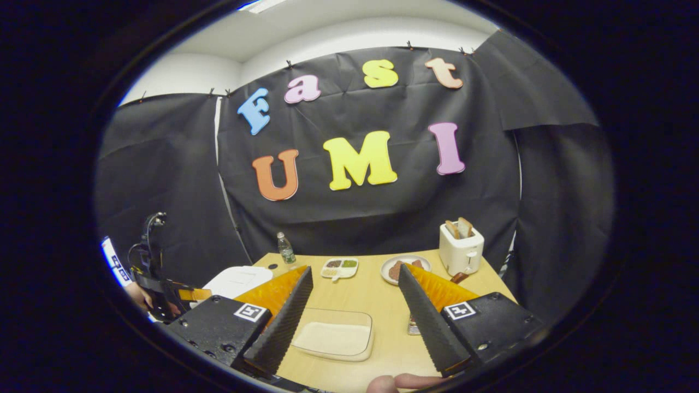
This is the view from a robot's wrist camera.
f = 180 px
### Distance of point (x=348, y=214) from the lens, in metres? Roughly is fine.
About 0.95 metres from the camera.

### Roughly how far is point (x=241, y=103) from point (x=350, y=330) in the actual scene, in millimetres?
Straight line: 1552 millimetres.

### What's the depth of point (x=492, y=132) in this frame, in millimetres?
The camera is 716 millimetres from point (x=492, y=132).

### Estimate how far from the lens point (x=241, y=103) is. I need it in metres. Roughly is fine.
About 0.91 metres from the camera.

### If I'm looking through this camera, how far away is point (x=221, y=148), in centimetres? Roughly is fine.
Somewhere near 96 centimetres.

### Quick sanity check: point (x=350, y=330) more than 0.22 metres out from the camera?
Yes

